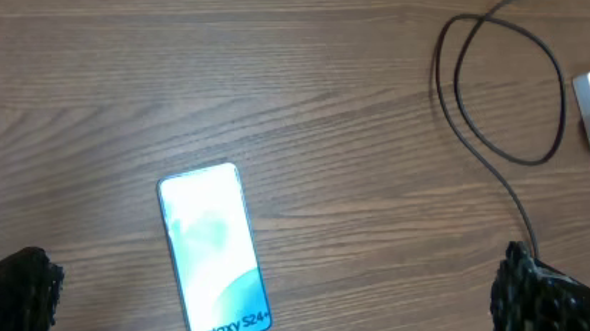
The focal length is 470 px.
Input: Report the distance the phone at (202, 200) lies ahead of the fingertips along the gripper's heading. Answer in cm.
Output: 28.2 centimetres
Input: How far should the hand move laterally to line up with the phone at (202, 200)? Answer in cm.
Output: 7.4 centimetres to the left
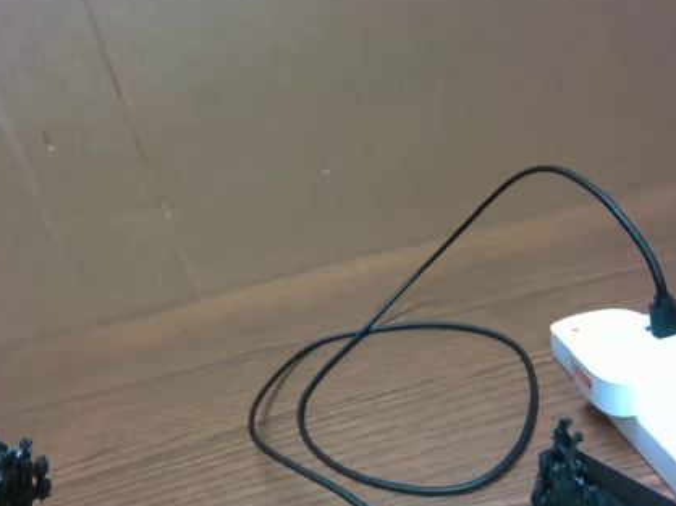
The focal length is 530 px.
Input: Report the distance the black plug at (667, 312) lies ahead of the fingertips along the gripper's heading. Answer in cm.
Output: 19.3 centimetres
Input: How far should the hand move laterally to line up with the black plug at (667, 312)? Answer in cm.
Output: 21.7 centimetres to the right
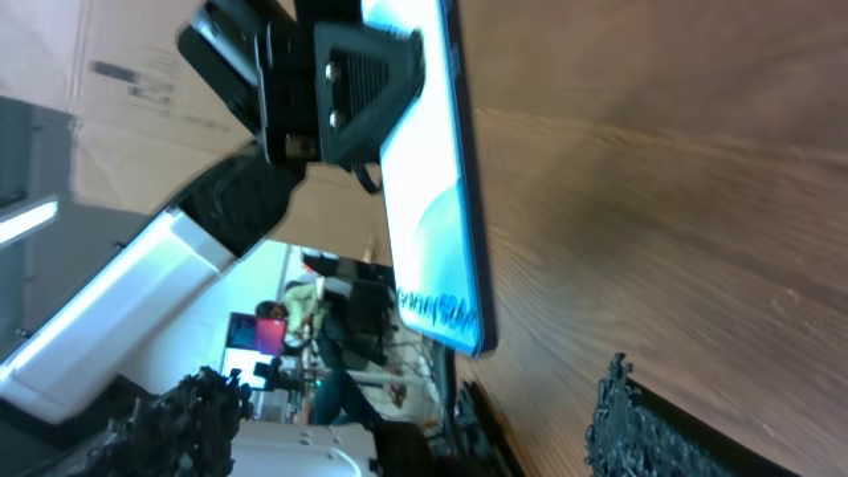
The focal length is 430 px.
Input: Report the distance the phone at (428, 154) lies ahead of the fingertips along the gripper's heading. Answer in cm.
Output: 7.5 centimetres
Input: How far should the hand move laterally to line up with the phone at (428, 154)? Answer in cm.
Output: 0.2 centimetres to the right
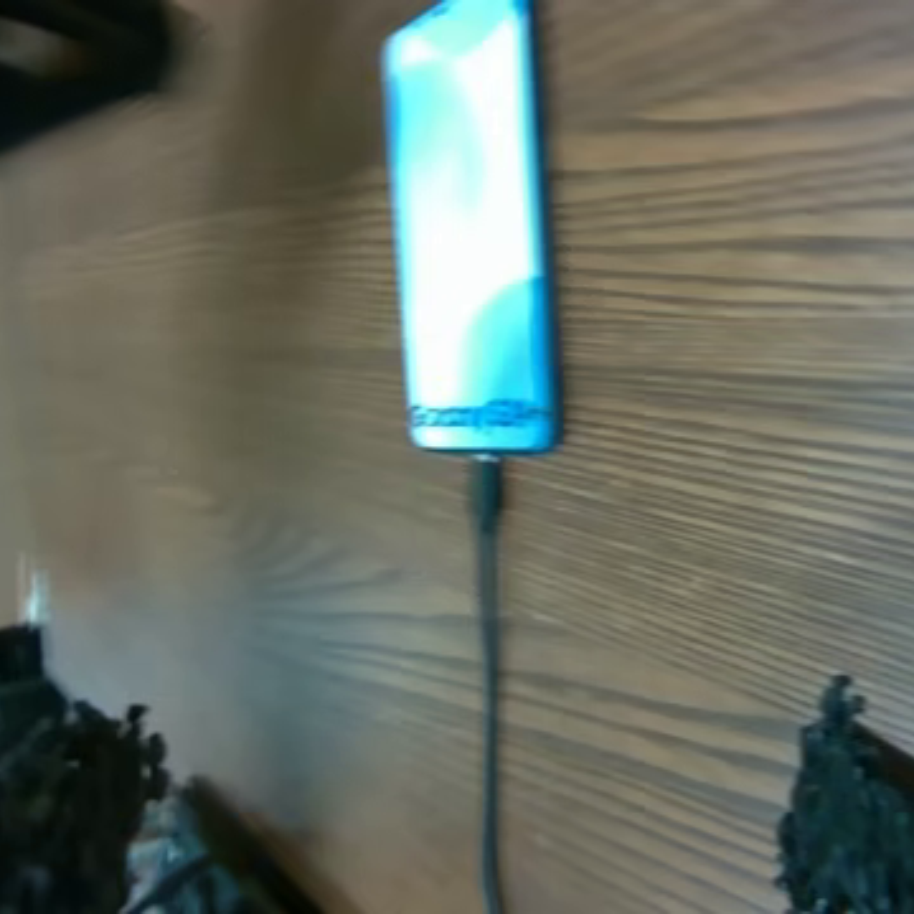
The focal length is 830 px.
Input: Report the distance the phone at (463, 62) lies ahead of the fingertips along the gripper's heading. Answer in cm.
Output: 23.7 centimetres
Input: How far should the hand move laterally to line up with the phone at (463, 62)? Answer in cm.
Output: 0.6 centimetres to the left
